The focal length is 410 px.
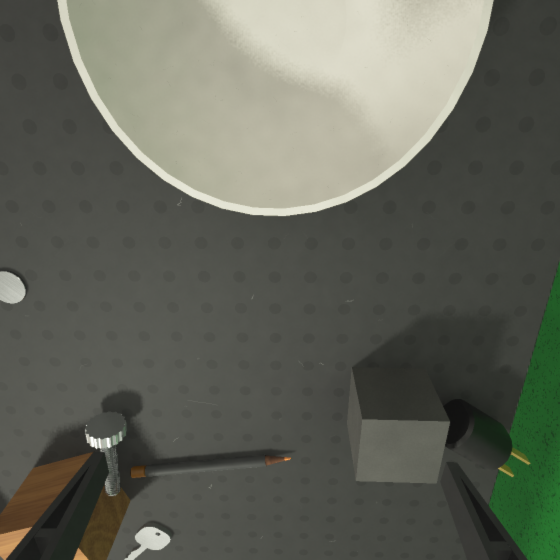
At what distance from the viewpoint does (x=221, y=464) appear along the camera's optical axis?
280mm

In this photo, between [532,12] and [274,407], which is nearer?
[532,12]

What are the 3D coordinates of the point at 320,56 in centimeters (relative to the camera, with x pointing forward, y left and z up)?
(18.0, -1.8, 9.7)

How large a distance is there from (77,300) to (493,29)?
9.74 inches

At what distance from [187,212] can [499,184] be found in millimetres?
157

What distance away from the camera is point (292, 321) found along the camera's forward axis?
0.786ft

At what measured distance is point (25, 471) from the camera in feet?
0.979

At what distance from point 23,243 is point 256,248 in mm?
127

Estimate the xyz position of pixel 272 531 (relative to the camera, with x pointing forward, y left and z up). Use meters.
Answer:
(0.316, 0.006, -0.191)

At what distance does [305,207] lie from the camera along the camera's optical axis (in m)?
0.164

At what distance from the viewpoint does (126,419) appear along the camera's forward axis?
27.5 centimetres

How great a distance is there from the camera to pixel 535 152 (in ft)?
0.647

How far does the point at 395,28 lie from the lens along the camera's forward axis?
16.7 centimetres

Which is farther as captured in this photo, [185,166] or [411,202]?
[411,202]

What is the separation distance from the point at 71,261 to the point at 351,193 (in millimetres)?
160

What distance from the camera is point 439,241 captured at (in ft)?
0.711
